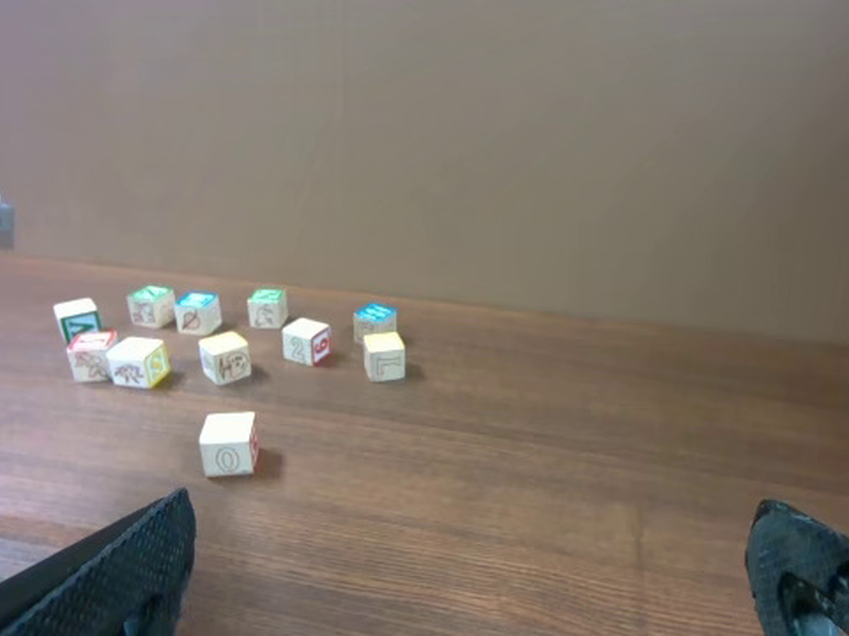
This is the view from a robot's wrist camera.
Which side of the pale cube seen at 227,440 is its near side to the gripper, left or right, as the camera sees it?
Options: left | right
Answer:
right
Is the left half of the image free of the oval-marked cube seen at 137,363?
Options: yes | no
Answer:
no
